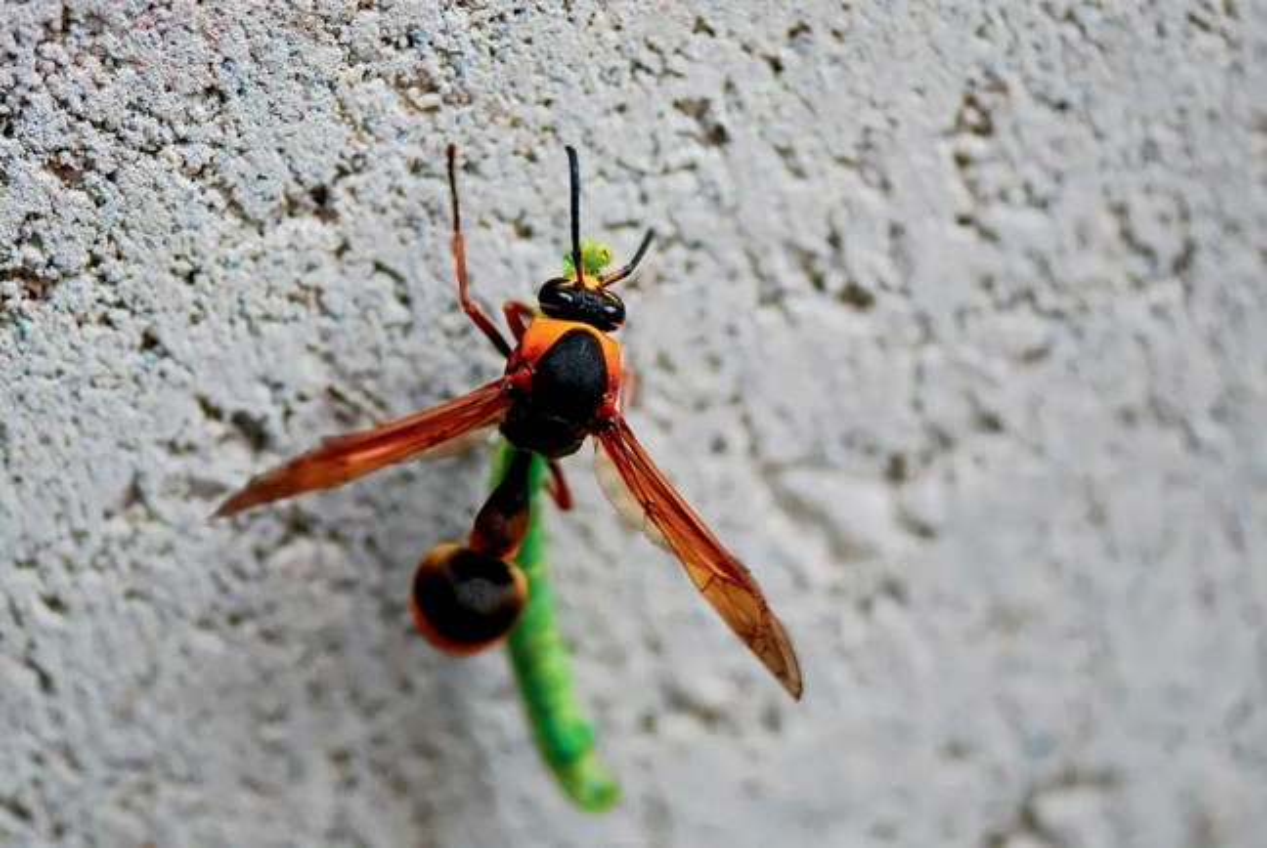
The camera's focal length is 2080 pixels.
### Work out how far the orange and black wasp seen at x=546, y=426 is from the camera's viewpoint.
12.8 centimetres

